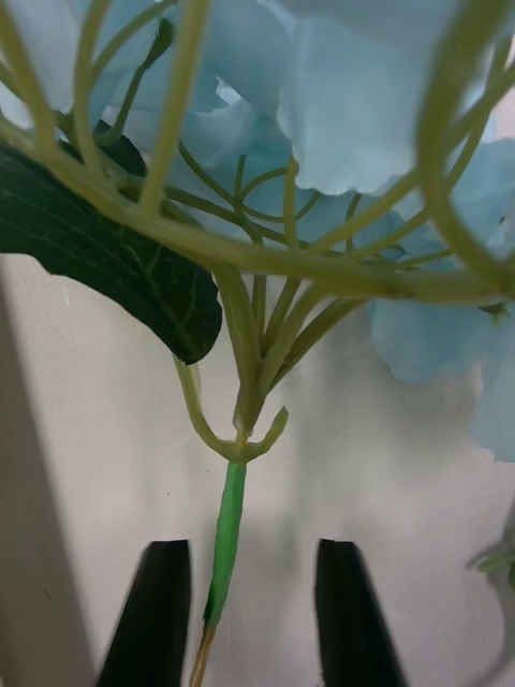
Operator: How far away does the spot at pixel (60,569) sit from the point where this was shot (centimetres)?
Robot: ~12.7 centimetres
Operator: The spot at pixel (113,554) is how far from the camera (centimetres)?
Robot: ~12.5 centimetres
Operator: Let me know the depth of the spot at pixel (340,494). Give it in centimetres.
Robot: ~12.0 centimetres
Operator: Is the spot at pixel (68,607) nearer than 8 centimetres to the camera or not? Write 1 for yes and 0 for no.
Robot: 0
